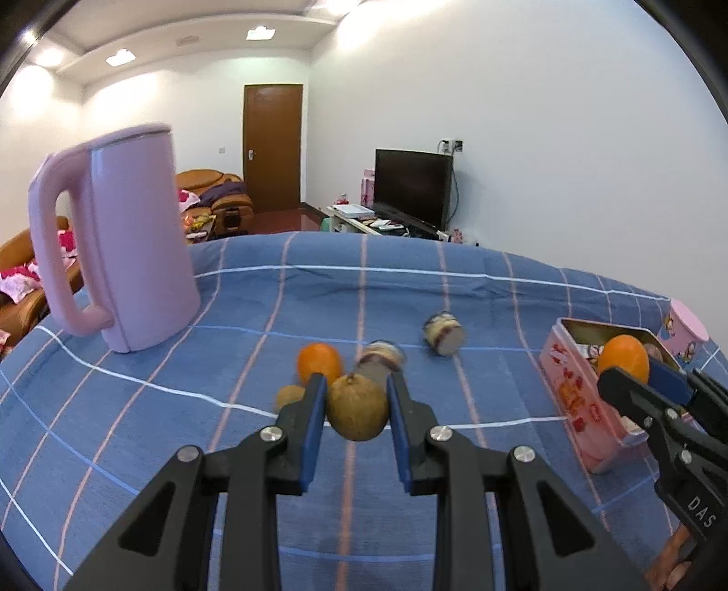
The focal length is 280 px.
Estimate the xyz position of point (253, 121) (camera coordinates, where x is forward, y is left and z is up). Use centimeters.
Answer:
(313.1, 147.7, 273.7)

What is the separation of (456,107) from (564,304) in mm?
1596

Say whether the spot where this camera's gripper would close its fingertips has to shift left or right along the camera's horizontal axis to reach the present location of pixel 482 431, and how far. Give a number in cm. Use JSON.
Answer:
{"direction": "right", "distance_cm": 9.2}

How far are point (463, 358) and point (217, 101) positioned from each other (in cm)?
438.7

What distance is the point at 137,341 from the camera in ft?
0.712

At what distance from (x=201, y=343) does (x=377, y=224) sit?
172.4 cm

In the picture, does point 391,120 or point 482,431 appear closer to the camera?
point 482,431

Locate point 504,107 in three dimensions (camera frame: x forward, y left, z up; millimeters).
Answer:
(988, -764, 1041)

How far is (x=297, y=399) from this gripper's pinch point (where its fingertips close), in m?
0.061

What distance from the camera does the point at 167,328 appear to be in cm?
24.0

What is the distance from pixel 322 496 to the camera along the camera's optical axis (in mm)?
133

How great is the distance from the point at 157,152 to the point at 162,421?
22.9 centimetres

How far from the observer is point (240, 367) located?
21.6 cm

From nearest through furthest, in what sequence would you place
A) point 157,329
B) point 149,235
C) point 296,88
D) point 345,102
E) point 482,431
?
point 482,431 < point 149,235 < point 157,329 < point 345,102 < point 296,88

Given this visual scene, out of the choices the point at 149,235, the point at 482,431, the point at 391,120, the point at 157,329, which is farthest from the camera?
the point at 391,120

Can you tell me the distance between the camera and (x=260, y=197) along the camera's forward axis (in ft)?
12.437

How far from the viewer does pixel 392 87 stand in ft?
5.538

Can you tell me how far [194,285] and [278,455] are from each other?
284 millimetres

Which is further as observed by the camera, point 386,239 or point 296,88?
point 296,88

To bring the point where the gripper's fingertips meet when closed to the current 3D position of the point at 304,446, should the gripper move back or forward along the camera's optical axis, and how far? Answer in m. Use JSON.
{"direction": "back", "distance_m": 0.057}

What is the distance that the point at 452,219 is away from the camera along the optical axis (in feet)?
5.168

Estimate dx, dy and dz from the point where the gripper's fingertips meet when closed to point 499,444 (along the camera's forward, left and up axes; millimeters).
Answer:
(32, -102, -60)

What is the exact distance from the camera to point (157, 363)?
8.18 inches

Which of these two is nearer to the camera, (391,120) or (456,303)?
(456,303)

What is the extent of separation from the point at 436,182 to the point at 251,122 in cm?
327.3

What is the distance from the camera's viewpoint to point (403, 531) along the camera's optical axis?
0.376 ft

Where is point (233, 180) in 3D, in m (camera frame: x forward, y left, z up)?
(3.106, 1.604, 1.711)
